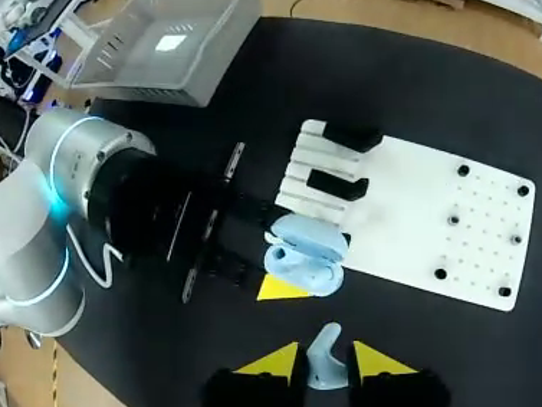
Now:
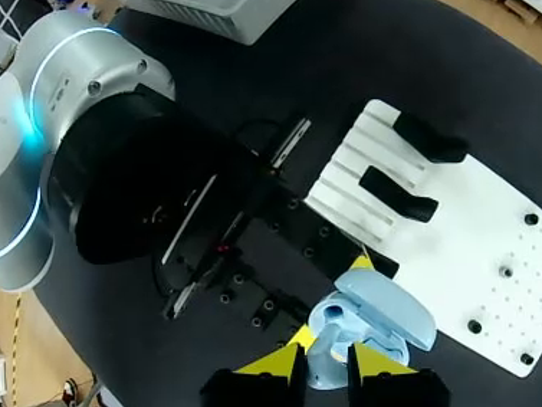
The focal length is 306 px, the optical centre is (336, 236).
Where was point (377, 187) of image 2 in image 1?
[323, 184]
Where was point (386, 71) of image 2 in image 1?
[311, 95]
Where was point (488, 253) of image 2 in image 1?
[432, 209]
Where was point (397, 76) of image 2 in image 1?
[321, 97]
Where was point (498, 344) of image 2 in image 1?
[471, 285]
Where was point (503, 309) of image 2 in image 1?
[464, 253]
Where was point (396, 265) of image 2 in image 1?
[348, 235]
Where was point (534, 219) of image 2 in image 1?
[465, 169]
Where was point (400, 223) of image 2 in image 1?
[350, 207]
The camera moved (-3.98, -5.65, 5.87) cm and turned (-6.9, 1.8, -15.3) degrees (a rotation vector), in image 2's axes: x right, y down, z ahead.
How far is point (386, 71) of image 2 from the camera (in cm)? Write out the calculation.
In image 1: (311, 95)
Lens distortion: too large to triangulate
Depth by eye ≈ 28.5 cm
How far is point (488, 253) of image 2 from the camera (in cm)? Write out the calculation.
In image 1: (432, 209)
Lens distortion: too large to triangulate
Depth by eye ≈ 26.4 cm
